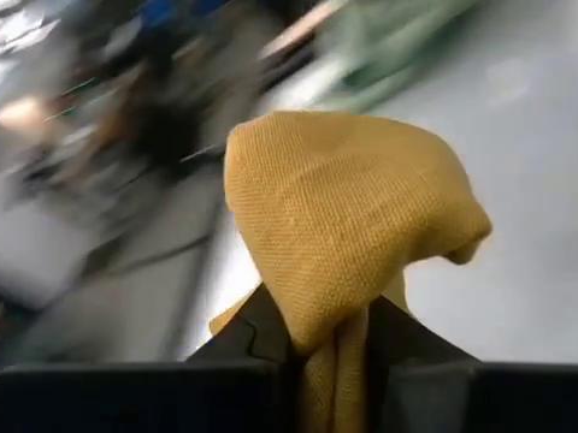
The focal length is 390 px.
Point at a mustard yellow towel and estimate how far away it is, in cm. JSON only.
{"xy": [352, 203], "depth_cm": 7.5}
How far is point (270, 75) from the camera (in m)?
0.63
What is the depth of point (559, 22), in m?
0.28
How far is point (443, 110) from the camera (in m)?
0.32
